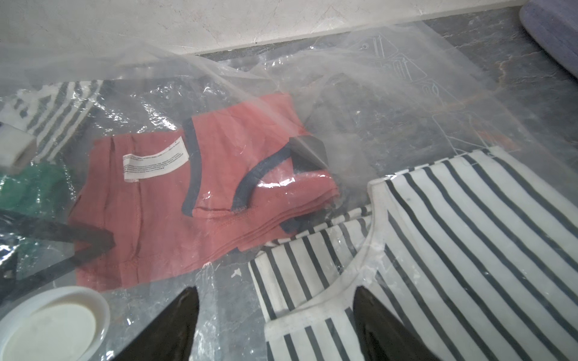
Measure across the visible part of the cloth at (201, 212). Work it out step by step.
Physical size ≈ 17.4 cm
Endpoints: (180, 130), (214, 260)
Apparent size = sqrt((214 - 180)^2 + (260 - 130)^2) = 134 px
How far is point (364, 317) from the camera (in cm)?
8.3
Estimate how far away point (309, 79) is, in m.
0.298
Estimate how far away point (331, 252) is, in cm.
19.5
